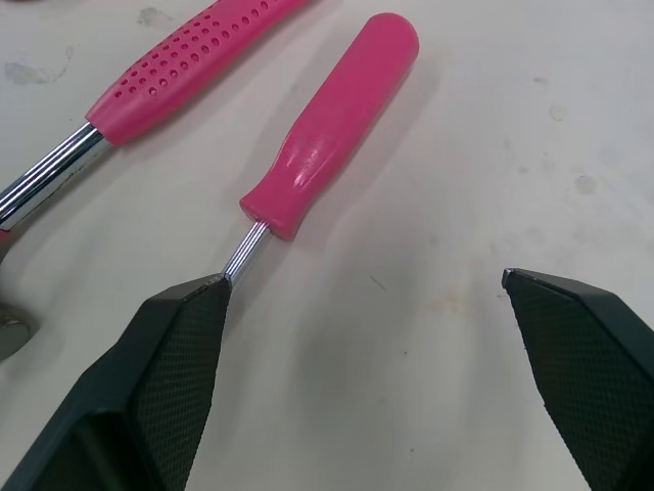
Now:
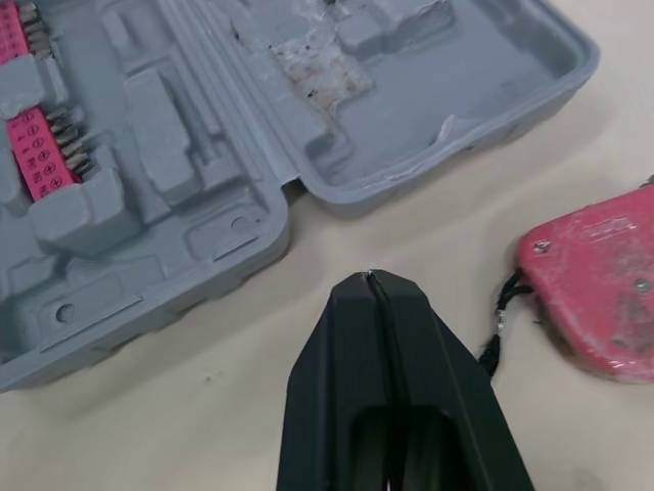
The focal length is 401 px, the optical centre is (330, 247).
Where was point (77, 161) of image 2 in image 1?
out of view
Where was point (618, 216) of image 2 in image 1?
out of view
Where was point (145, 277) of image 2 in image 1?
out of view
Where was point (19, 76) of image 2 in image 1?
out of view
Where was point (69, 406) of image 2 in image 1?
out of view
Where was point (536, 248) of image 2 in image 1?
out of view
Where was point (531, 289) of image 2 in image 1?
out of view
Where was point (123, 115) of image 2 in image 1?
out of view
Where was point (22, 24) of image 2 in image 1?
out of view
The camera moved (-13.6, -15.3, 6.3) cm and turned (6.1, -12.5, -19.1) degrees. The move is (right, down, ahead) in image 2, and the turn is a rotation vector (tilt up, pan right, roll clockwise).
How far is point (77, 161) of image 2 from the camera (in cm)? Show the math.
In image 1: out of view, so can't triangulate
Depth ≈ 16.1 cm
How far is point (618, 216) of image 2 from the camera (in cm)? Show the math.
In image 1: out of view, so can't triangulate
Depth ≈ 13.2 cm
